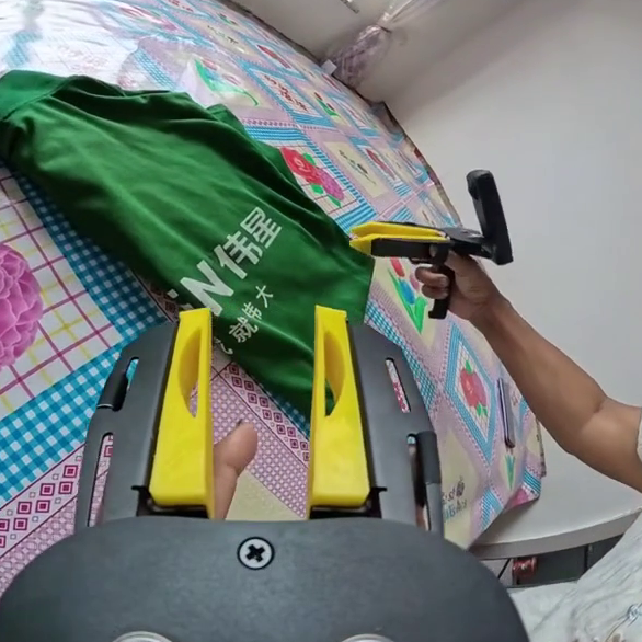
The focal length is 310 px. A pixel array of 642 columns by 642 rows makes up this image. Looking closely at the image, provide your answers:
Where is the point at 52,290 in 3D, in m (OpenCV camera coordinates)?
(-0.193, -0.022, 0.166)

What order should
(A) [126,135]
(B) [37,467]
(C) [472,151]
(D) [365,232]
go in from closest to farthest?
(B) [37,467] → (A) [126,135] → (D) [365,232] → (C) [472,151]

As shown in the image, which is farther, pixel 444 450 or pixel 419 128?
pixel 419 128

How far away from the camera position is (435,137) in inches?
57.28

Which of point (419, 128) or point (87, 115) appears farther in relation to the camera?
point (419, 128)

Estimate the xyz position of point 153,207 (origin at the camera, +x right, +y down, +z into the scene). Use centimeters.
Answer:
(-14.2, -10.0, 23.0)

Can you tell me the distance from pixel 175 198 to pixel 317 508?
281 millimetres

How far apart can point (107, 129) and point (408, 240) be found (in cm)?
36.1

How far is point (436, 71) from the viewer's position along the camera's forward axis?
140.6 cm

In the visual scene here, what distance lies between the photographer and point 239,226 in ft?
0.98

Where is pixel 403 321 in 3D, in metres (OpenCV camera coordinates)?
(0.156, 0.001, 0.575)

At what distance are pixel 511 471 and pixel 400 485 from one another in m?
1.04

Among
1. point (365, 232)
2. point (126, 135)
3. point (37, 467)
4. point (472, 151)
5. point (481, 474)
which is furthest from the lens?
point (472, 151)

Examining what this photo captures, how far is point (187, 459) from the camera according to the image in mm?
65

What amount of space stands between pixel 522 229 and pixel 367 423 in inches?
55.84

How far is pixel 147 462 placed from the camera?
0.204ft

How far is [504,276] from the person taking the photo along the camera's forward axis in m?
1.19

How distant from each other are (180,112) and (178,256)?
0.746ft

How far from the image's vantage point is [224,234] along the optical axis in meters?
0.28

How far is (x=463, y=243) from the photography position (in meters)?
0.37

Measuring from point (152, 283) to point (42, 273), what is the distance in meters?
0.09

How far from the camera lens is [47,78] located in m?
0.17
